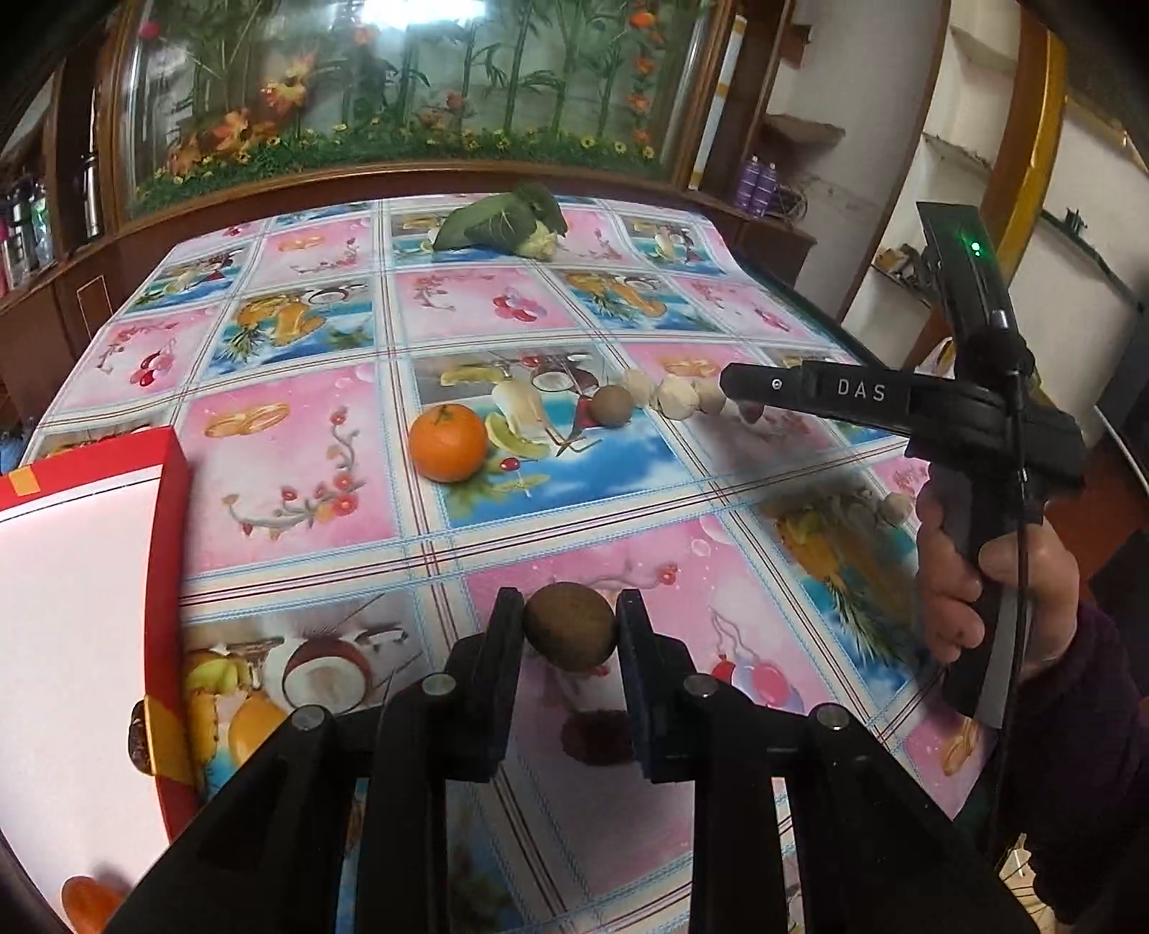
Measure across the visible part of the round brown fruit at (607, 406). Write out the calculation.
Real size ≈ 2.3 cm
Endpoints: (589, 406), (633, 406)
Size in the image = 633 − 589 = 44 px
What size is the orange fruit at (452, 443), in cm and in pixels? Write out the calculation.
Real size ≈ 3.4 cm
Endpoints: (408, 443), (487, 443)
Size in the image = 487 − 408 = 79 px
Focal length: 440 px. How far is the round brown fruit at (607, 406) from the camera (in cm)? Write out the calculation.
Depth = focal length × real size ÷ size in the image = 440 × 2.3 ÷ 44 = 23.0 cm
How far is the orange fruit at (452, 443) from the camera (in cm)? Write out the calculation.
Depth = focal length × real size ÷ size in the image = 440 × 3.4 ÷ 79 = 18.9 cm
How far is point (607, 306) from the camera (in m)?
0.352
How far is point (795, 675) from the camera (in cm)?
15.7
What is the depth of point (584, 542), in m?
0.186
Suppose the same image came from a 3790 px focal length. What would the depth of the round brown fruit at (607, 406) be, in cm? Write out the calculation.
Depth = focal length × real size ÷ size in the image = 3790 × 2.3 ÷ 44 = 198.1 cm
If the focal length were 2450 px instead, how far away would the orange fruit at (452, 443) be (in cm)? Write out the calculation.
Depth = focal length × real size ÷ size in the image = 2450 × 3.4 ÷ 79 = 105.4 cm
